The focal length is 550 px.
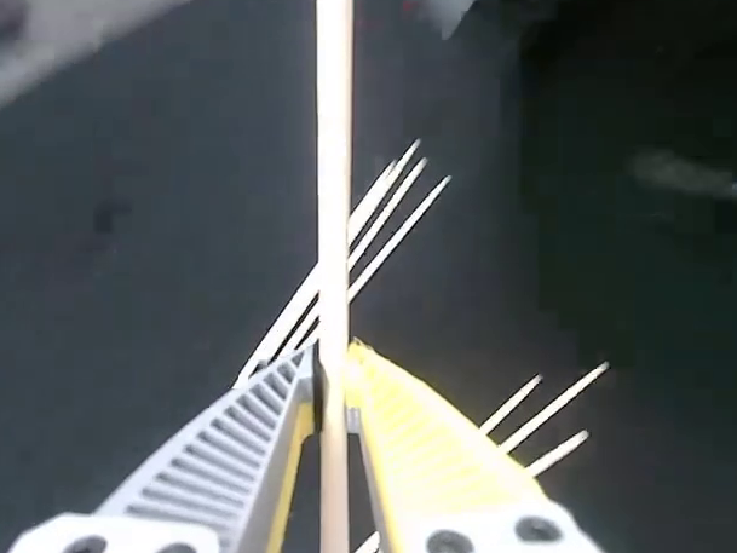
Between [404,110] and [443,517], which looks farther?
[404,110]

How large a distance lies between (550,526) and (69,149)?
428mm

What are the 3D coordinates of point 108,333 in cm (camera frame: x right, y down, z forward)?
(-17.0, 3.7, 35.7)

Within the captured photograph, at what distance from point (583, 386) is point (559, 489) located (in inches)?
2.86

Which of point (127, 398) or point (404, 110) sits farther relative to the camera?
point (404, 110)

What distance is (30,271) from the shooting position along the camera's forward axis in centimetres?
36.4

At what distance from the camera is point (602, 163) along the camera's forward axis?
0.476 m

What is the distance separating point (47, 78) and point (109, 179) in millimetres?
108

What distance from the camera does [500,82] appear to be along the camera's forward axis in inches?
19.53

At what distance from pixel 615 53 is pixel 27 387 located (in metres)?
0.563

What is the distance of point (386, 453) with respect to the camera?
94mm

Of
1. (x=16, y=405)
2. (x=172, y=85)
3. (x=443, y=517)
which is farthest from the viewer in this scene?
(x=172, y=85)

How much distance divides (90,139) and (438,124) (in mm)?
276

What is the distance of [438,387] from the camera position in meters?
0.375

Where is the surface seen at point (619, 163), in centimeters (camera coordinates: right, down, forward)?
(21.4, -9.7, 47.9)

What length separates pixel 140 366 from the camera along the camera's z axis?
0.351 metres

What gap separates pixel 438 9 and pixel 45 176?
0.374 m

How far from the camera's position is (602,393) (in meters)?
0.392

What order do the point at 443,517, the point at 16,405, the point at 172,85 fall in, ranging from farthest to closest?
the point at 172,85 → the point at 16,405 → the point at 443,517

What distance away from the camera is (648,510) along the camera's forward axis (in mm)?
364

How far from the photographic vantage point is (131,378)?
34.8 cm

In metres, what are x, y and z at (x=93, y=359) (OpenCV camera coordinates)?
(-0.175, 0.053, 0.349)
